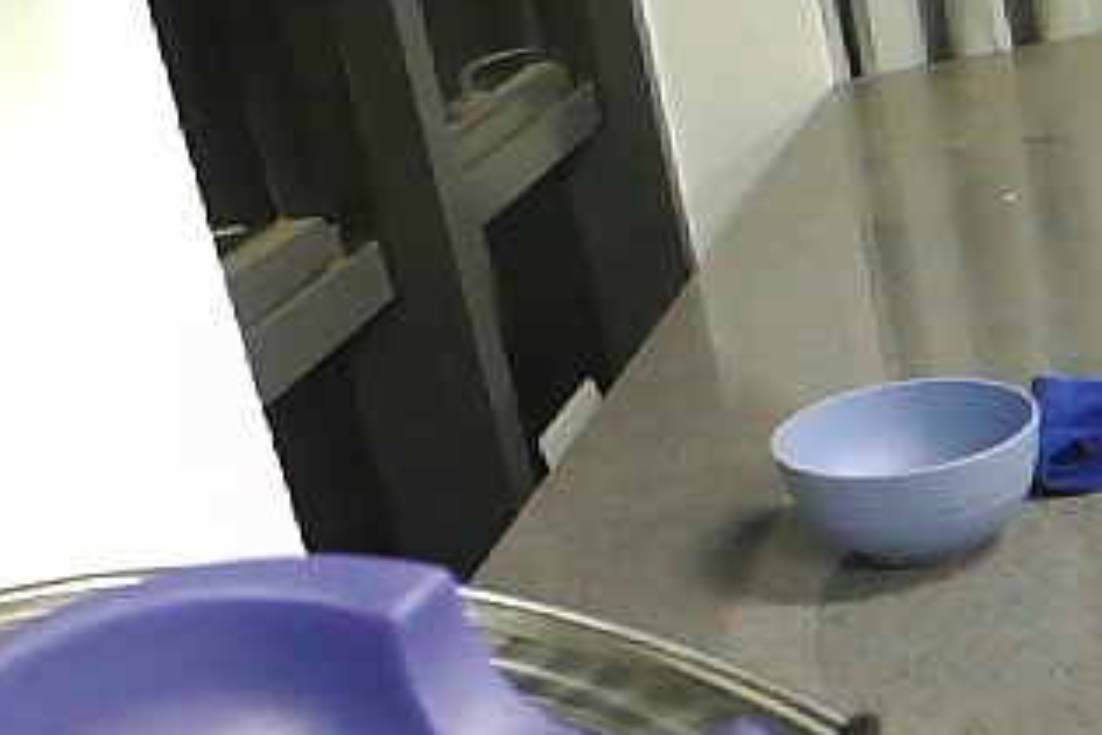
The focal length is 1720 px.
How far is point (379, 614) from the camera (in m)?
0.097
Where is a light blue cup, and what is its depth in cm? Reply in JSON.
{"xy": [904, 470], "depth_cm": 101.6}
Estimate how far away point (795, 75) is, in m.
2.510
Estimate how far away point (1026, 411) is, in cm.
96.2
